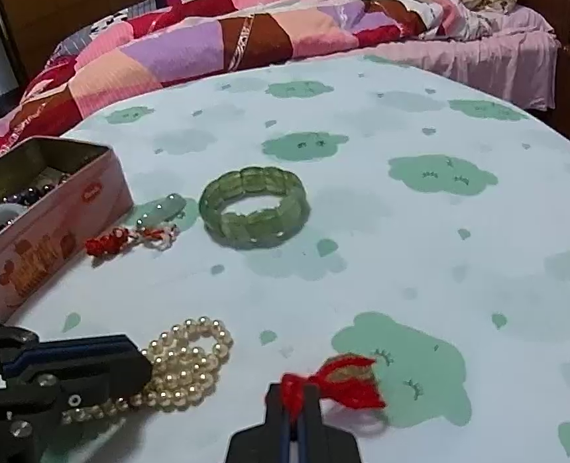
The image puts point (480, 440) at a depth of 11.4 cm.
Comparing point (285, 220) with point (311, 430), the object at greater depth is point (285, 220).
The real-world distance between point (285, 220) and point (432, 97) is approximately 21.4 cm.
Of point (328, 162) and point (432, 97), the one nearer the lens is point (328, 162).
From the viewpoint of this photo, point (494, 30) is 116.9 cm away.
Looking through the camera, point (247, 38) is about 96.2 cm away.
